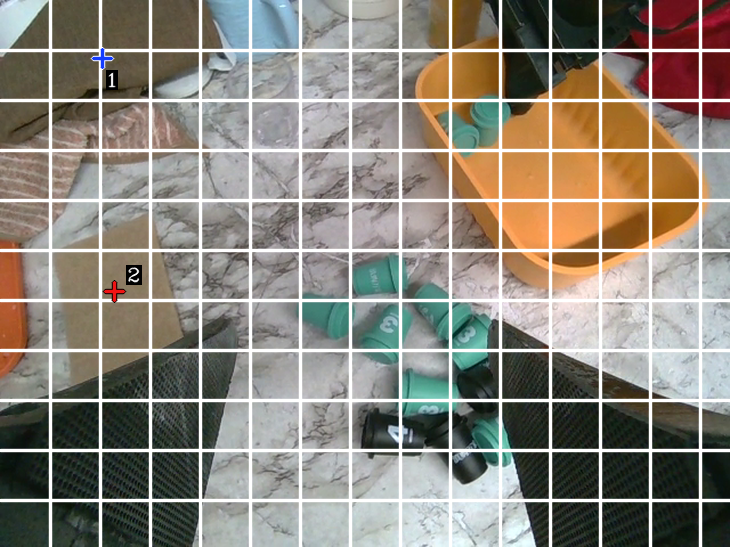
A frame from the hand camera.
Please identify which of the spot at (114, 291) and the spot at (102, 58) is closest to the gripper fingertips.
the spot at (114, 291)
